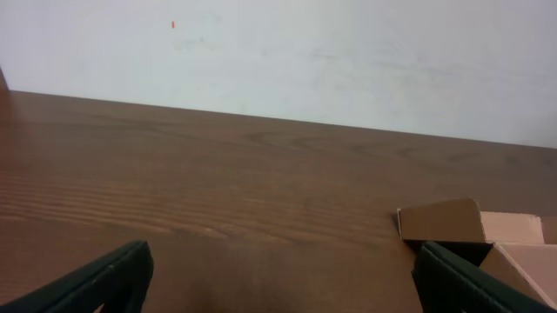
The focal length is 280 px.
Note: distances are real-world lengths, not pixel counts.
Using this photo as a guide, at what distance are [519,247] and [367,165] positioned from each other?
0.282 meters

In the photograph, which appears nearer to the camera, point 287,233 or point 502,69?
point 287,233

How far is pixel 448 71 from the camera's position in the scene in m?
0.548

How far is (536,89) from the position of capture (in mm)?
560

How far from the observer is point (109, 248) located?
28.8 cm

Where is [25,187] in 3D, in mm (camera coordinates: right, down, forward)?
(-319, 39, 350)

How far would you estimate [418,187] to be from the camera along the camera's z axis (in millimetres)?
452

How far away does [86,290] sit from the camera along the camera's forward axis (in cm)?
6.6

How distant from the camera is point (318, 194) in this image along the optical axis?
40.7 cm

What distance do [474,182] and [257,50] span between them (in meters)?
0.458

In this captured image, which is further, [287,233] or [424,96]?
[424,96]

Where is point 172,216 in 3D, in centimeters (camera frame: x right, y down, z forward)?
(-12.9, 7.1, 33.7)

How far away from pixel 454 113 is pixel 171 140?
0.569 m

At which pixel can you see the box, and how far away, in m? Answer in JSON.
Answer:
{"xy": [452, 223], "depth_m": 0.265}

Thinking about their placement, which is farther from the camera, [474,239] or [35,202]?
[35,202]

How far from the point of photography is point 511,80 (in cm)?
55.3

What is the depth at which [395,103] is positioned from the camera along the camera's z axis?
58.2 centimetres

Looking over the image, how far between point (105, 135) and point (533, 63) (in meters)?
0.797
